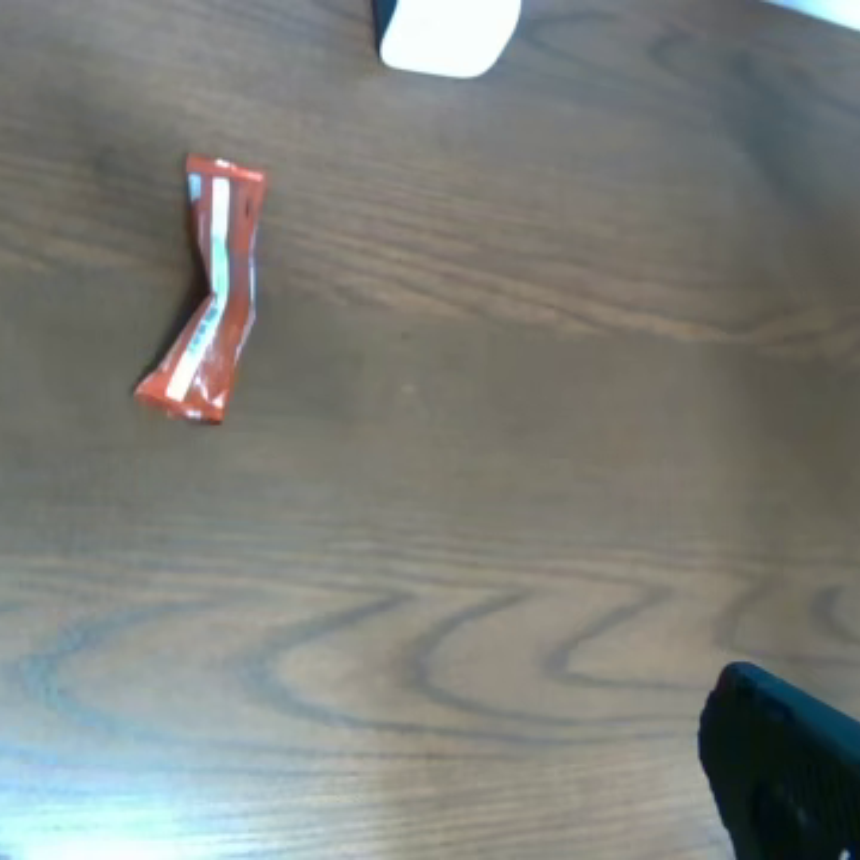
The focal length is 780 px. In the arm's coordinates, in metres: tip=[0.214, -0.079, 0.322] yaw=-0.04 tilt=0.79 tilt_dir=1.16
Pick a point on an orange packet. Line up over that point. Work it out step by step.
Orange packet: pixel (189, 385)
Spot straight below the gripper: (102, 657)
Gap right in the image ≈ 0.033 m
Gap up in the image ≈ 0.146 m
Image right, in the arm's axes = (cos(yaw), sin(yaw)) = (cos(-0.04), sin(-0.04)) = (0.999, -0.040)
Image up, in the arm's axes = (-sin(yaw), cos(yaw)) = (0.040, 0.999)
Move = gap right × image right + gap up × image up = 0.033 × (0.999, -0.040) + 0.146 × (0.040, 0.999) = (0.039, 0.145) m
Target = tip + move = (0.214, -0.079) + (0.039, 0.145) = (0.253, 0.066) m
Distance to move = √(0.039² + 0.145²) = 0.150 m
Lined up before moving (within 0.02 m)? 0.150 ≥ 0.02, so no
